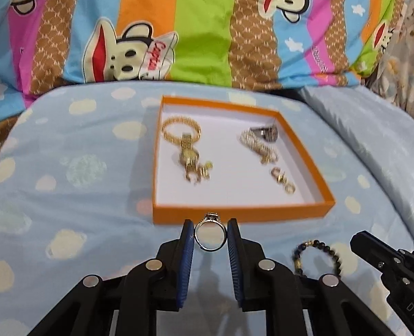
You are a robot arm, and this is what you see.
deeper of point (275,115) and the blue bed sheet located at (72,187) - point (275,115)
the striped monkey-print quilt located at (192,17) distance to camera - 16.0 inches
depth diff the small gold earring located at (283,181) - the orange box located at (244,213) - 2.8 inches
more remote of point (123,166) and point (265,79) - point (265,79)
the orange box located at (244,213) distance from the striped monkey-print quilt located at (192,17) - 18.0 inches
